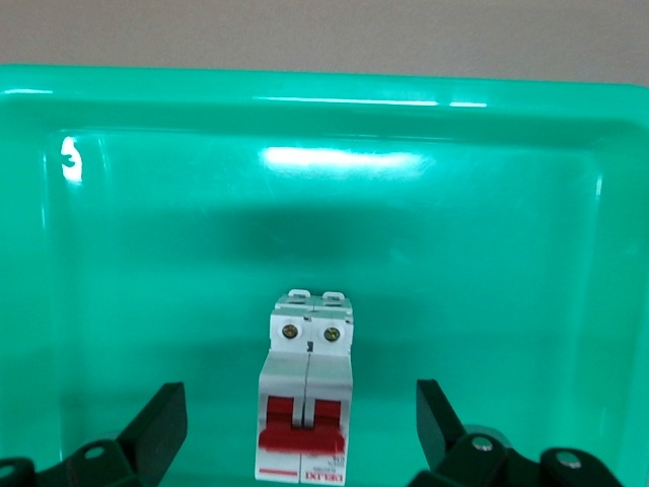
(1) Does the green tray @ 486,264 appear closer to the camera than the spot at 345,345 in this picture?
Solution: Nope.
(2) Point to the breaker, then give the depth in cm.
Solution: 309,356, 16.7 cm
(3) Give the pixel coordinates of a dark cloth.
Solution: No dark cloth in view, so I can't say.
